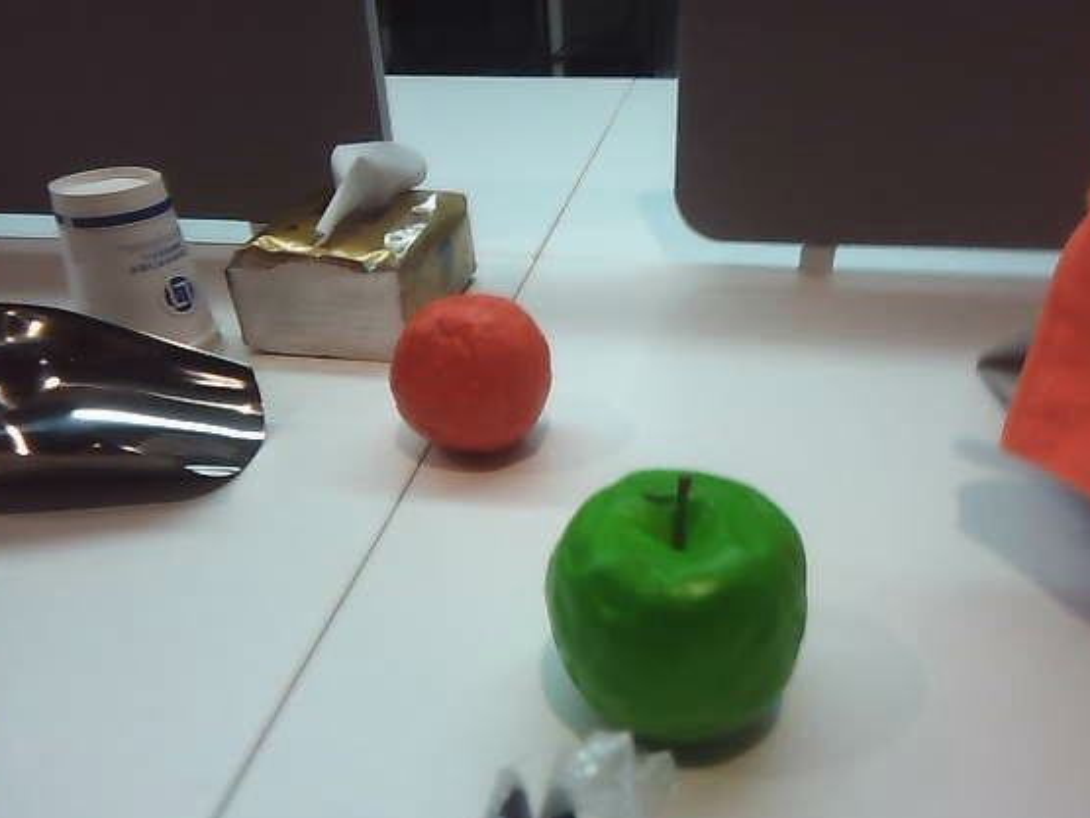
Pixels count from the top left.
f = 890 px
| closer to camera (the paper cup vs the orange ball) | orange ball |
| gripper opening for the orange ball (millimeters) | 71 |
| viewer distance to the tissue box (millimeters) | 482 |
